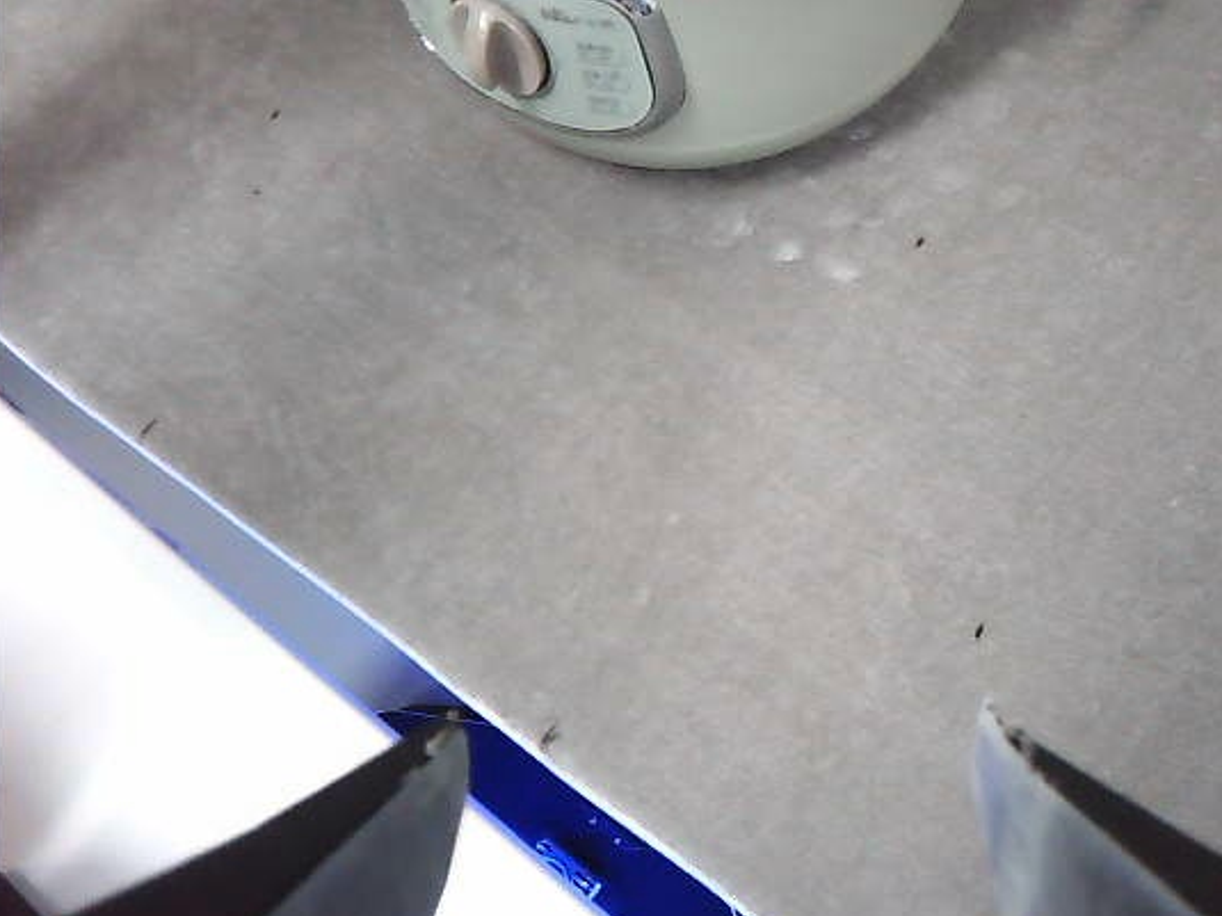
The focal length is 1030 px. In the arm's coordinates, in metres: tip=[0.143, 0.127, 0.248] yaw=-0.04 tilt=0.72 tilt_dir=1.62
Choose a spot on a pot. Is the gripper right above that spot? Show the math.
Pot: pixel (743, 76)
Going straight down, the gripper lands at: (779, 850)
Offset right in the picture ≈ -0.011 m
Offset up in the picture ≈ 0.262 m
Picture right, in the arm's axes = (cos(yaw), sin(yaw)) = (cos(-0.04), sin(-0.04)) = (0.999, -0.040)
Picture up, in the arm's axes = (-sin(yaw), cos(yaw)) = (0.040, 0.999)
Move = offset right · picture right + offset up · picture up = -0.011 · (0.999, -0.040) + 0.262 · (0.040, 0.999) = (-0.001, 0.262) m
Goal = tip + move = (0.143, 0.127) + (-0.001, 0.262) = (0.142, 0.389) m
Length of the move = √((-0.001)² + 0.262²) = 0.262 m
Lined up (within 0.02 m)? 0.262 ≥ 0.02, so no
